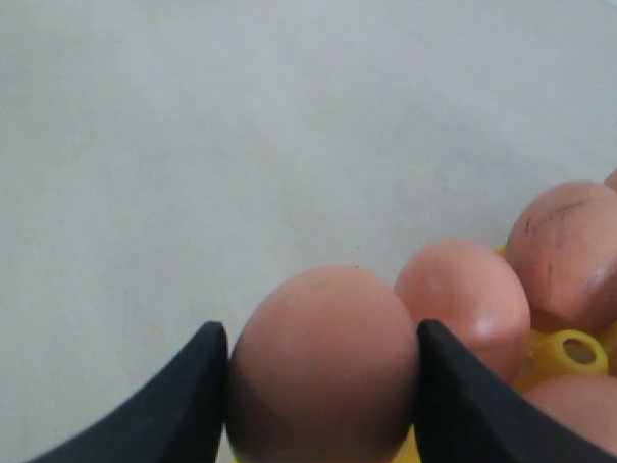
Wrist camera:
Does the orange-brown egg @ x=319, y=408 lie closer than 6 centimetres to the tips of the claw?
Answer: Yep.
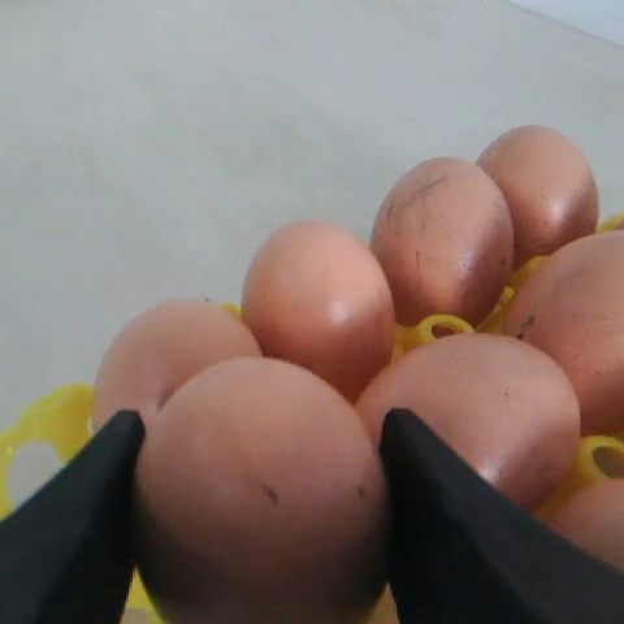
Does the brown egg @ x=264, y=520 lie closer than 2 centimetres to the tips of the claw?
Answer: Nope.
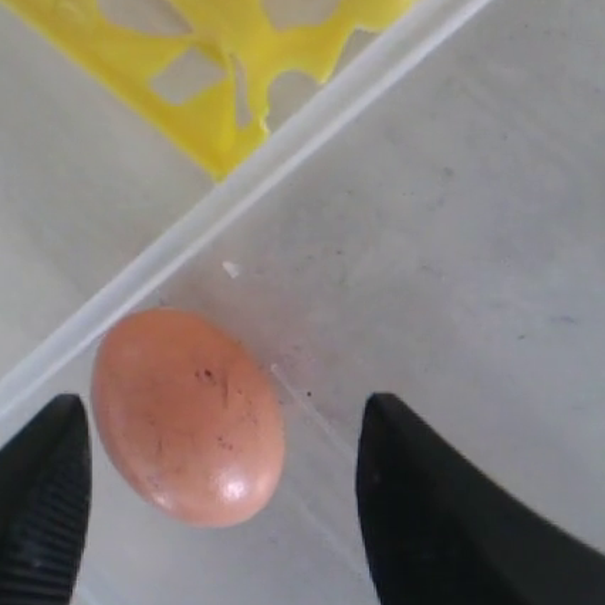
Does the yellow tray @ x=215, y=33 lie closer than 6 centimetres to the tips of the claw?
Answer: Nope.
